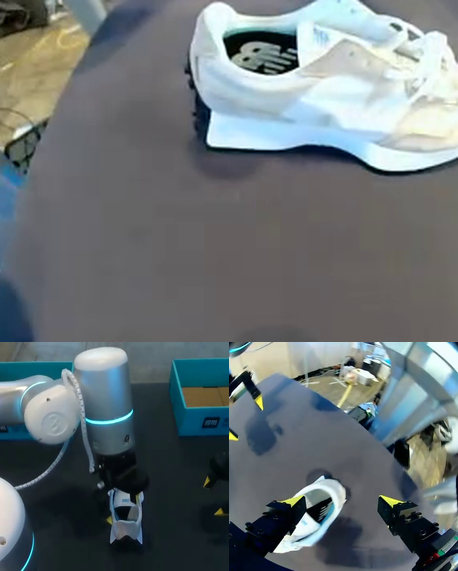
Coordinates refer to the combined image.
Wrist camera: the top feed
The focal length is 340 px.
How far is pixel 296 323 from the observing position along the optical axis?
0.227 meters

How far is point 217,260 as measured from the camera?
0.262 m

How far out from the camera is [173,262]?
26.6cm

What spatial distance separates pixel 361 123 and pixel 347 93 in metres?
0.028

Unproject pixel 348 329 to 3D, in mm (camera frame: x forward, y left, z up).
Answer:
(218, -88, -115)

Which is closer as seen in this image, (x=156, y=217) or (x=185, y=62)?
(x=156, y=217)

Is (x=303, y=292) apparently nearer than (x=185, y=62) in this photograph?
Yes

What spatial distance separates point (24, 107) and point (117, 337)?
1840 millimetres

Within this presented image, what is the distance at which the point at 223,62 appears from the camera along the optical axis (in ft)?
0.792

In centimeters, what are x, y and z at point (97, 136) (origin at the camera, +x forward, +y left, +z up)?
(35.3, 14.2, 4.2)

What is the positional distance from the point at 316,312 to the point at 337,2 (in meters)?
0.260

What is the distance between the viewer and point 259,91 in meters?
0.243

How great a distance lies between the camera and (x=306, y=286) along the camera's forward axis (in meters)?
0.240

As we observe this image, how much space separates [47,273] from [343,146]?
0.291m

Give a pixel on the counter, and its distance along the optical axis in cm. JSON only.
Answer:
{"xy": [200, 242], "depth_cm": 27.2}

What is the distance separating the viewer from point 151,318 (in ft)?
0.802

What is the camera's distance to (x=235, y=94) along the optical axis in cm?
25.3

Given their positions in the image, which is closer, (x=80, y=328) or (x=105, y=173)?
(x=80, y=328)

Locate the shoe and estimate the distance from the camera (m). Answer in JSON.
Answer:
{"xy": [343, 79], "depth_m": 0.234}
